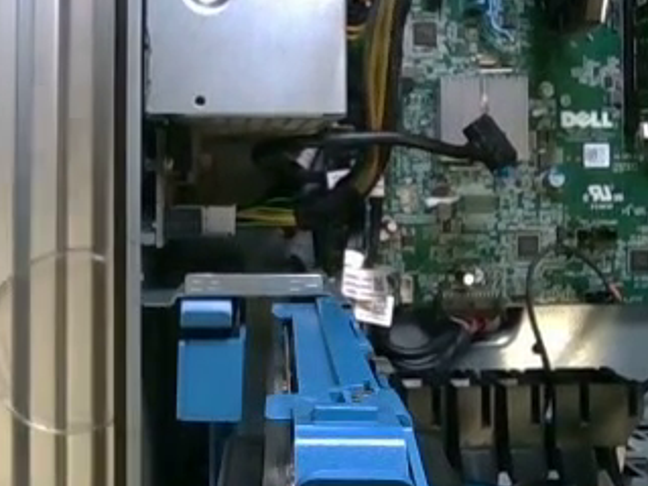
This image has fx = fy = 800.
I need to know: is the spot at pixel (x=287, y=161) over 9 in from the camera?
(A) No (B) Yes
B

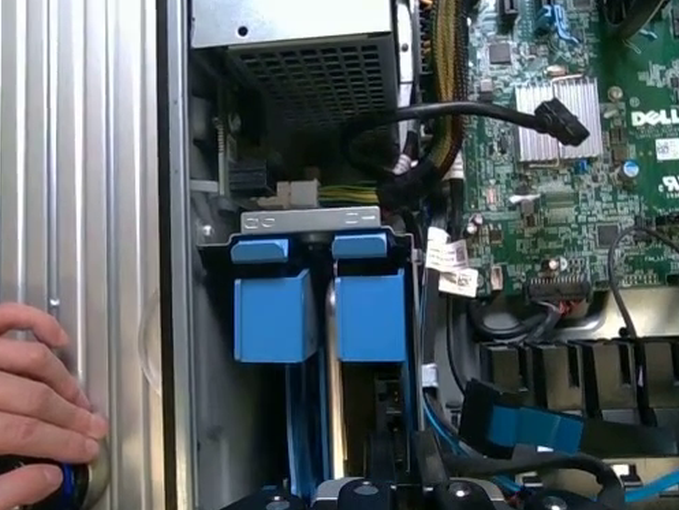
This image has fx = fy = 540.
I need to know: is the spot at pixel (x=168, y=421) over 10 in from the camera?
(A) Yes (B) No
B

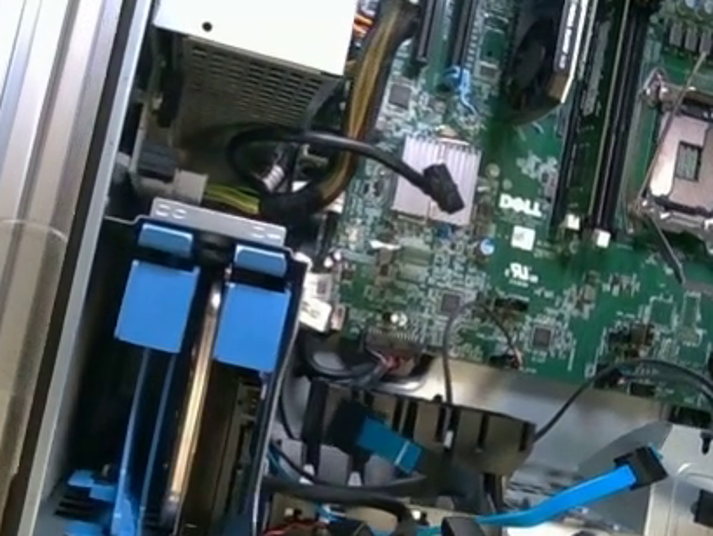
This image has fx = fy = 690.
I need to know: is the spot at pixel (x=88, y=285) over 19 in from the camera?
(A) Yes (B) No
B

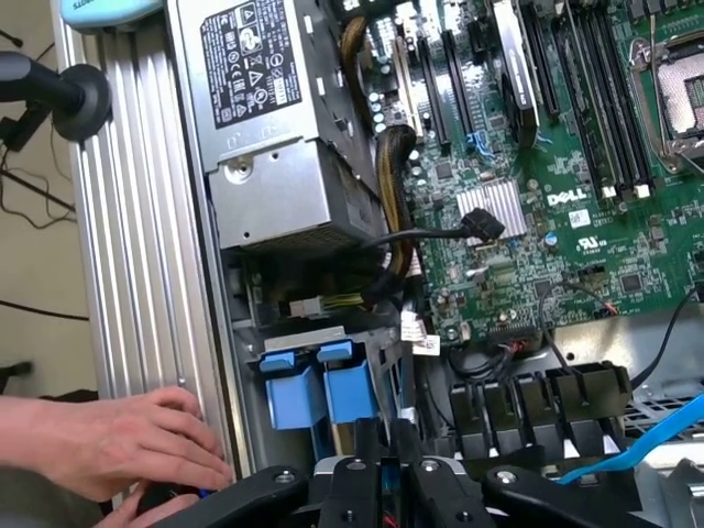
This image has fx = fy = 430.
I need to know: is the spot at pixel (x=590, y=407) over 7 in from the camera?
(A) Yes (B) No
A

